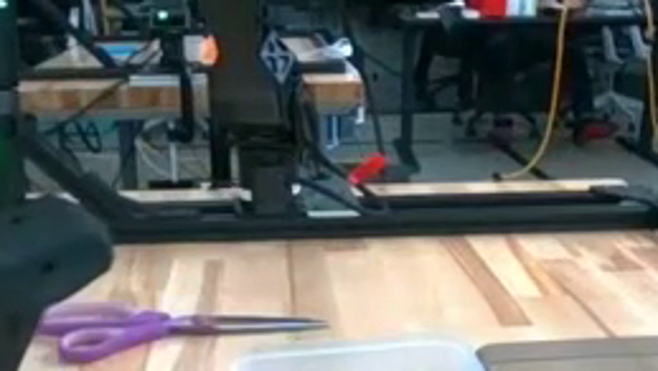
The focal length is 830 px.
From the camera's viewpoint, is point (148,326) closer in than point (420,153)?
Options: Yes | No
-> Yes
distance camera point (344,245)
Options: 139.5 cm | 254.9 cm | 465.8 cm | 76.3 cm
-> 76.3 cm
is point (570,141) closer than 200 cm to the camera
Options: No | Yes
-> No
